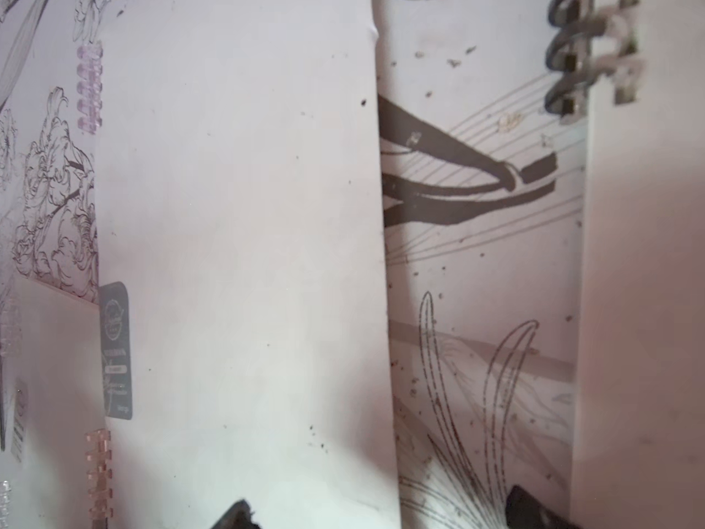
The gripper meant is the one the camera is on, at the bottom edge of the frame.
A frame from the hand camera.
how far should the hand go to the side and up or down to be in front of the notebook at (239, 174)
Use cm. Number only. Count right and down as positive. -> (-5.7, -6.8)
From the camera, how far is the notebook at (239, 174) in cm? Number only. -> 14.4
